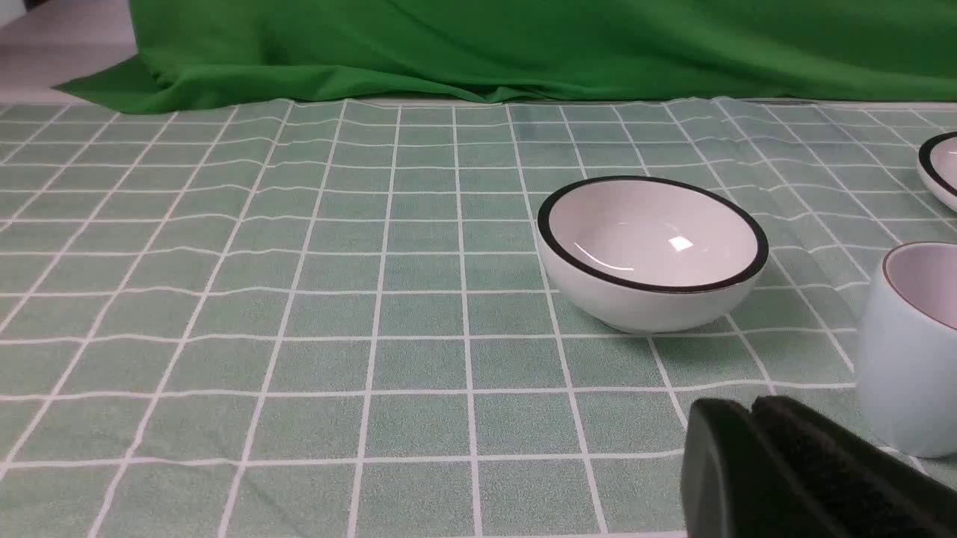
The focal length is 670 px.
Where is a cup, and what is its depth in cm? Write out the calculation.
Pixel: (908, 352)
Opposite edges: (906, 243), (906, 454)
Apparent span = 454 - 243 = 211 px
True span ~ 9.0 cm
Depth = focal length * true span / apparent span = 670 * 9.0 / 211 = 28.6 cm
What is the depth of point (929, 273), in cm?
29.6
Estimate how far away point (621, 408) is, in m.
0.309
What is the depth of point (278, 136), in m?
0.538
